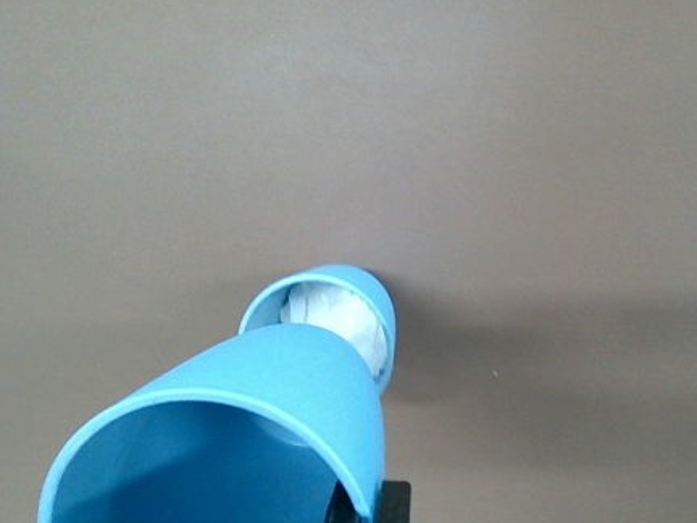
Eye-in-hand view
Q: nearer the camera? the standing cup at (333,310) or point (523,460)
A: The standing cup at (333,310).
Q: nearer the camera? point (684,50) or point (89,280)
A: Point (684,50).
Q: Distance, point (562,301) to the standing cup at (333,310)?
A: 15.3 cm.
Q: In this picture, how far from the camera is point (597,133)?
A: 37.4 cm.
Q: Now find how far point (431,218) is from point (684,50).
A: 18.3 cm.
Q: How far from the camera would you say point (431,218) is?
A: 39.8 cm.
Q: I want to know how far point (562,301) is from the camera.
A: 39.2 cm.
